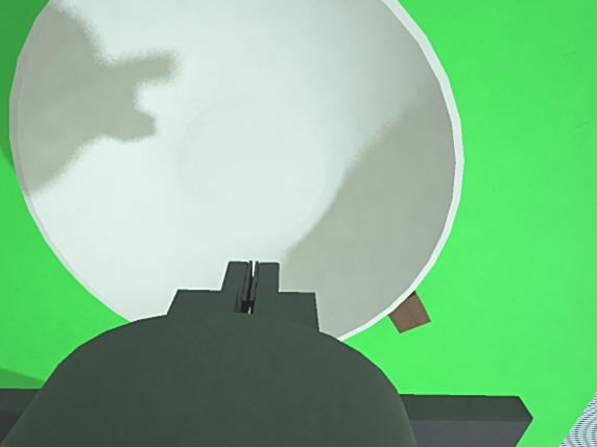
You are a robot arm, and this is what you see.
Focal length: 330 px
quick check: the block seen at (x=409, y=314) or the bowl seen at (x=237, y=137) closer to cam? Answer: bowl
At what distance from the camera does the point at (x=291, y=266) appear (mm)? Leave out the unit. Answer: 197
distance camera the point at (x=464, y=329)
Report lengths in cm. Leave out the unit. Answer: 23.0
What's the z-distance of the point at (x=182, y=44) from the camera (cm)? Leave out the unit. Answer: 13.9
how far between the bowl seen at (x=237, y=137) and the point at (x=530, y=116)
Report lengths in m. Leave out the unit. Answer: 0.146
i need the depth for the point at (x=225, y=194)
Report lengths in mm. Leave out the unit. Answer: 183
